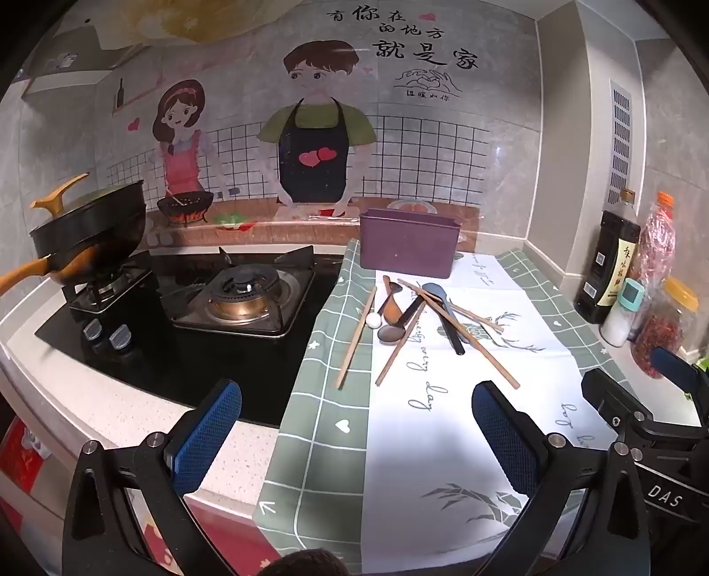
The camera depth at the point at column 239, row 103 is 48.3 centimetres.
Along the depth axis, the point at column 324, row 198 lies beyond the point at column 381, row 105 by 12.4 centimetres.
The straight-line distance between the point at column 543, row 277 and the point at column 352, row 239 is 44.1 centimetres.
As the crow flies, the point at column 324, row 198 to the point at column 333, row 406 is 49.1 centimetres.
